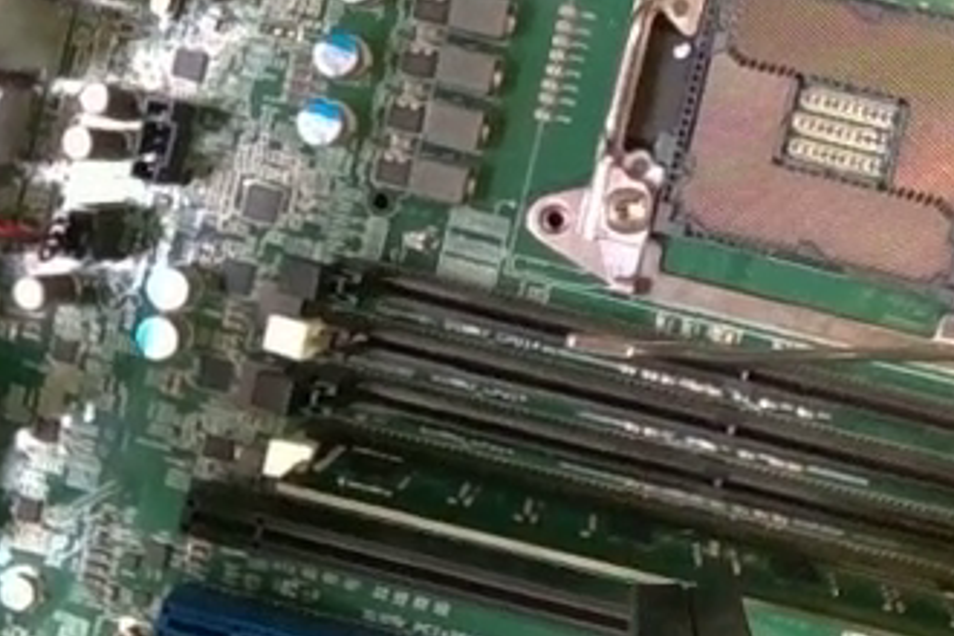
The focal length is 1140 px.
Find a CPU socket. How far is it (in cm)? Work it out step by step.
Position in the image: (836, 111)
Opposite edges: (804, 262), (868, 0)
Apparent span = √((868 − 804)² + (262 − 0)²) = 270 px
True span ≈ 4.9 cm
Depth = focal length × true span ÷ apparent span = 1140 × 4.9 ÷ 270 = 20.7 cm
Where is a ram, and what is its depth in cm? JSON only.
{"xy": [926, 568], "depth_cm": 21.2}
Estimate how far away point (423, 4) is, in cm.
21.1
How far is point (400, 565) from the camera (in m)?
0.205
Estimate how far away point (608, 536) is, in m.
0.193
